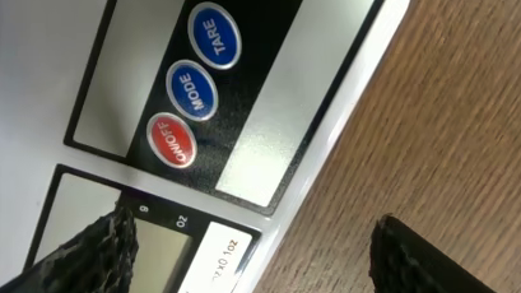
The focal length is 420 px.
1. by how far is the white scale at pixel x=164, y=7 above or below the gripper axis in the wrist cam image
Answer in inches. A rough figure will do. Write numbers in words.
Up: two inches.
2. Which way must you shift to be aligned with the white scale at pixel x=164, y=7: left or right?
Left.
